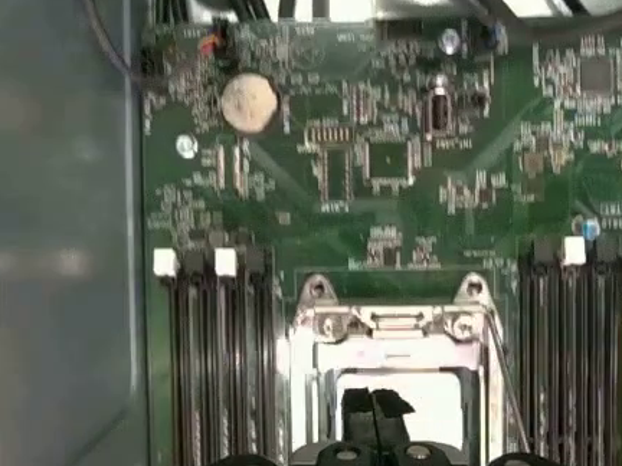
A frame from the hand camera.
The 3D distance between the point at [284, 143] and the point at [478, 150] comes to 69 mm.
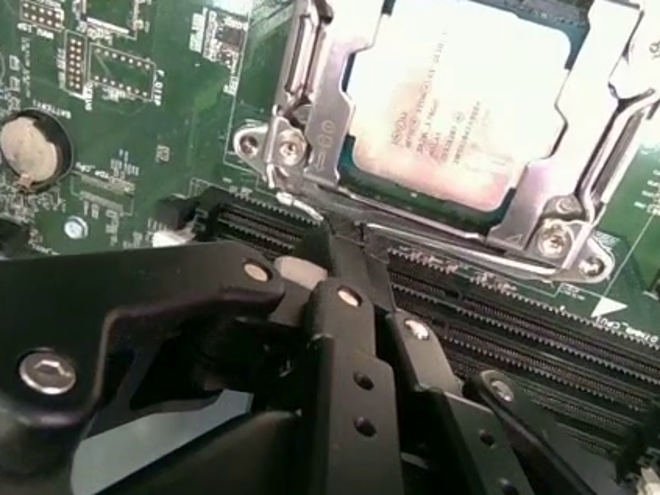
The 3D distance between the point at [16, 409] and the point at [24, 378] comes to 4 mm.
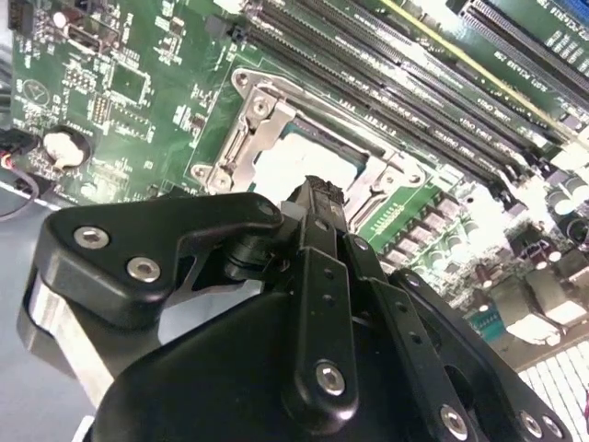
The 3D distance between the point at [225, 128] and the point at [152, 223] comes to 103 mm.
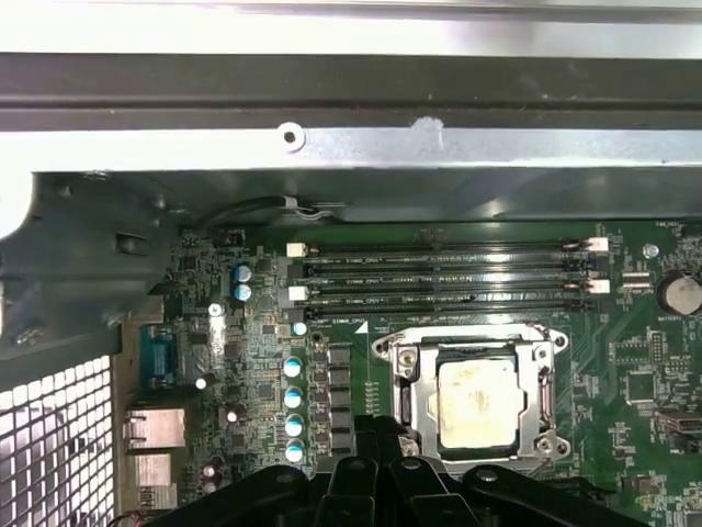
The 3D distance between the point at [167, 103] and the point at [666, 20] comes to 311 mm.
